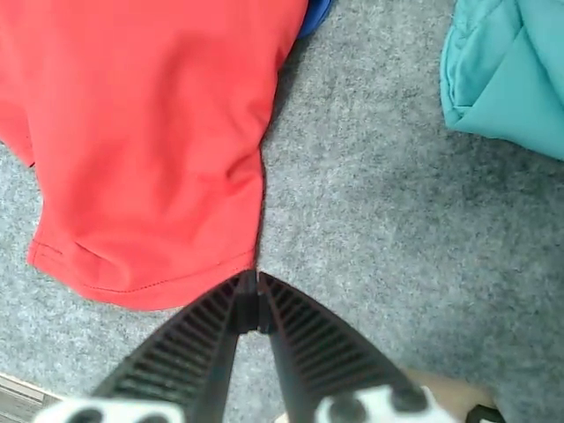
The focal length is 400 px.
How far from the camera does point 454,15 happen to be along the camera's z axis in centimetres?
20.8

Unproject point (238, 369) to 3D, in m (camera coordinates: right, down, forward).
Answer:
(-0.026, 0.098, 0.248)

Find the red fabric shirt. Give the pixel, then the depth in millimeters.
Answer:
(142, 132), 203 millimeters

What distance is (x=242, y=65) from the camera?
19.6 centimetres

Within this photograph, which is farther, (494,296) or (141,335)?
(141,335)

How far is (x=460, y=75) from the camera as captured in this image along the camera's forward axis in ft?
0.655

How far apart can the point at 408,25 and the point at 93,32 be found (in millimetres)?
160

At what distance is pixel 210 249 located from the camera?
239 millimetres

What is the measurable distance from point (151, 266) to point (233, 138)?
9.4 cm

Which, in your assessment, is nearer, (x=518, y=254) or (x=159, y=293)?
(x=518, y=254)

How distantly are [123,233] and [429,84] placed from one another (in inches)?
7.60

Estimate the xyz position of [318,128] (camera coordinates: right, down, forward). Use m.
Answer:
(0.022, -0.049, 0.230)

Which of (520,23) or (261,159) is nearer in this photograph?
(520,23)

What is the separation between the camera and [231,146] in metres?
0.216

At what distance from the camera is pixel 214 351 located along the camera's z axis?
0.302 ft

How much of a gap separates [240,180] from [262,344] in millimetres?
101

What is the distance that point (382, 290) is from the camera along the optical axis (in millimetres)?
227

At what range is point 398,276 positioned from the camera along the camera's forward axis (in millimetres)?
226
